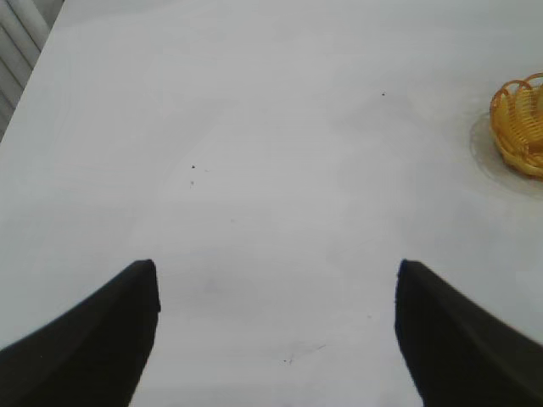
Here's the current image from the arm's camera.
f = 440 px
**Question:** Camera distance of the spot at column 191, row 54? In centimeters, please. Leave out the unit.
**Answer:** 52.6

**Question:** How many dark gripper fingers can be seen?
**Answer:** There are two dark gripper fingers.

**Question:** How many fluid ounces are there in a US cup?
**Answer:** 8 fluid ounces

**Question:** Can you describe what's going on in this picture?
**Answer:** A mostly empty, pale surface with a few small dark marks fills the view. A yellow-orange woven-looking basket is partly visible at the right edge, and two dark gripper fingers reach in from the bottom corners. A grey striped or ridged area shows in the top left corner.

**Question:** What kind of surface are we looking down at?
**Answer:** It's a plain, pale grey-white surface with a few small dark marks on it.

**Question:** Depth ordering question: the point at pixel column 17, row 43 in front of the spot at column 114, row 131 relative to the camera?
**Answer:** no

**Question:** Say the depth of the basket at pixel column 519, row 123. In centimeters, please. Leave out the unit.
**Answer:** 42.6

